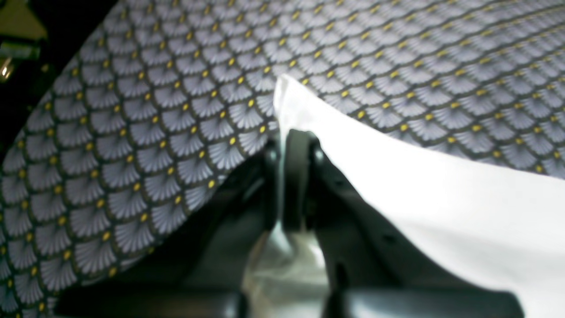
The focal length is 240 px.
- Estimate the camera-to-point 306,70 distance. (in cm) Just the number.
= 23.7
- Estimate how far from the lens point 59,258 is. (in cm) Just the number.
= 17.5
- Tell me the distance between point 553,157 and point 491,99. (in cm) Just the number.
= 6.9
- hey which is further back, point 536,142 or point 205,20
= point 205,20
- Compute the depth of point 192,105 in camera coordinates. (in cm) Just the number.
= 22.5
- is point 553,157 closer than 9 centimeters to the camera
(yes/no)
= no
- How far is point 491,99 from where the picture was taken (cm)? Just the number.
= 22.2
